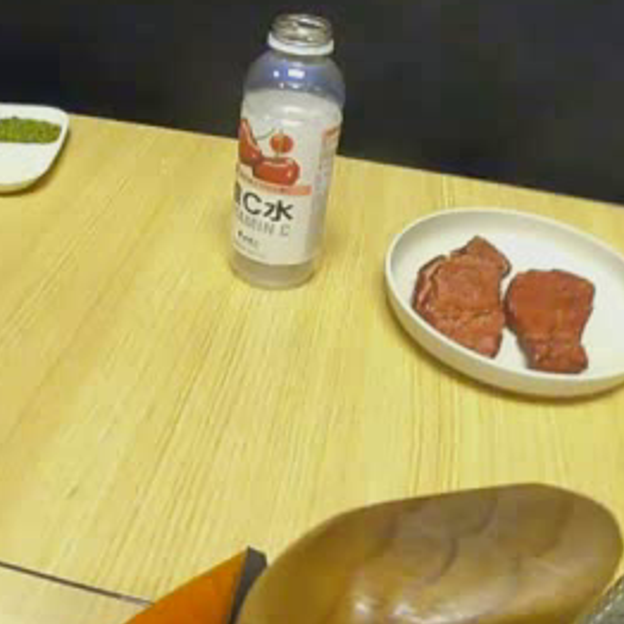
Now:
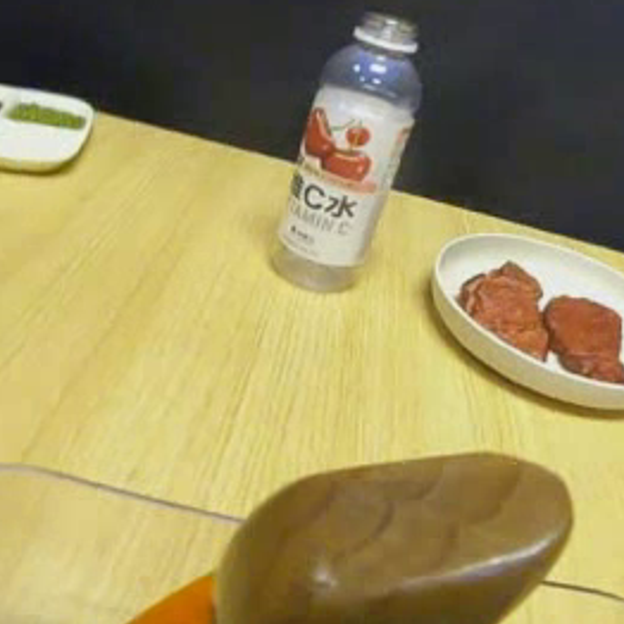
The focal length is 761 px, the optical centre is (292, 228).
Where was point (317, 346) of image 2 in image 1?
[265, 349]
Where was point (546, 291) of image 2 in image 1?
[512, 267]
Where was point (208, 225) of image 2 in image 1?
[171, 229]
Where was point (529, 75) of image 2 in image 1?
[498, 36]
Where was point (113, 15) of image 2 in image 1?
[79, 19]
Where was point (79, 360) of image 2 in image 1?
[38, 382]
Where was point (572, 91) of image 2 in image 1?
[545, 49]
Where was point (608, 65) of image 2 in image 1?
[579, 19]
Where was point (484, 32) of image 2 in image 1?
out of view
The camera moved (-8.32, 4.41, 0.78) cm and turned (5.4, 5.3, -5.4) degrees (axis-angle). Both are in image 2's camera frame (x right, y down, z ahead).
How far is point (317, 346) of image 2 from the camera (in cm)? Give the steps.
Match in image 1: (265, 349)
Lens distortion: too large to triangulate
Depth by eye ~ 44.4 cm
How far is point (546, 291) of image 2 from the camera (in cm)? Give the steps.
Match in image 1: (512, 267)
Lens distortion: too large to triangulate
Depth by eye ~ 56.5 cm
